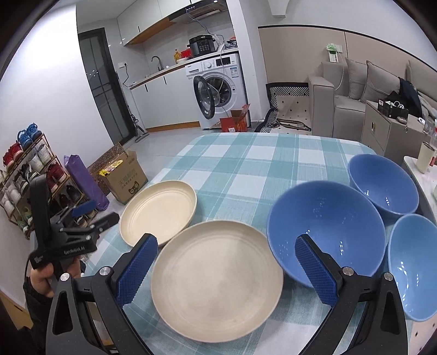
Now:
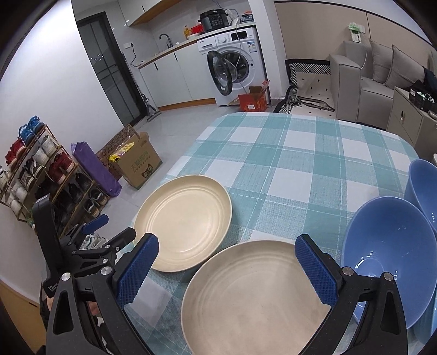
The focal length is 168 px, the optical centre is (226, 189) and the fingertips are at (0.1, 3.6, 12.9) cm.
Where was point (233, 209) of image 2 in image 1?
[199, 205]
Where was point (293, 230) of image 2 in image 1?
[245, 217]
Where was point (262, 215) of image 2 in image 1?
[221, 208]
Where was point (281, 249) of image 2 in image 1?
[231, 228]
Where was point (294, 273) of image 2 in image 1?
[243, 247]
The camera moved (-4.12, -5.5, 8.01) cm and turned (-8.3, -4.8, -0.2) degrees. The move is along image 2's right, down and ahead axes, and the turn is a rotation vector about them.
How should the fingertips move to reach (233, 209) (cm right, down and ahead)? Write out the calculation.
Match in image 1: (199, 205)
Lens distortion: small
Corrected for the turn = (199, 205) rotated by (8.3, 4.8, 0.2) degrees = (213, 180)
Disparity in y = 180 - 209 = -29 px
Pixels from centre = 180 - 189 = -9 px
Depth = (focal length · move down - pixels from centre · move ahead) / disparity = (168 · (-5.5) - (-9) · 8.01) / (-29) = (-924 - (-72.09)) / (-29) = -851.91 / (-29) = 29.4 cm
Right of the camera ≈ 1.2 cm
Down from the camera ≈ 3.7 cm
From the fingertips = (right, down, depth) - fingertips = (1.2, 3.7, 29.4) - (0.1, 3.6, 12.9) = (1.1, 0.1, 16.5) cm
Between the fingers? no
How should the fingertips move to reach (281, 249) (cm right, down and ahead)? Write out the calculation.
Match in image 1: (231, 228)
Lens distortion: too large to triangulate
Depth by eye ≈ 20.6 cm
Right of the camera ≈ 7.3 cm
Down from the camera ≈ 8.1 cm
From the fingertips = (right, down, depth) - fingertips = (7.3, 8.1, 20.6) - (0.1, 3.6, 12.9) = (7.2, 4.5, 7.7) cm
Between the fingers? no
